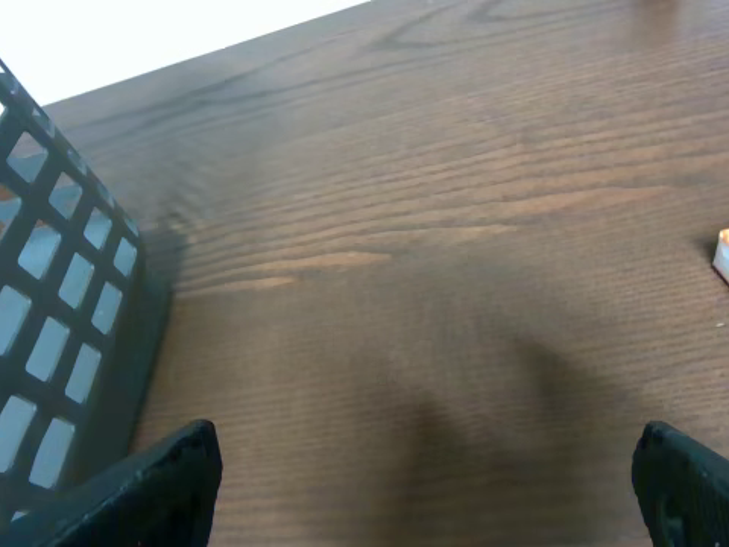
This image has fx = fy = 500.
For alignment with the grey basket at 49,298, is a left correction of the hand required?
yes
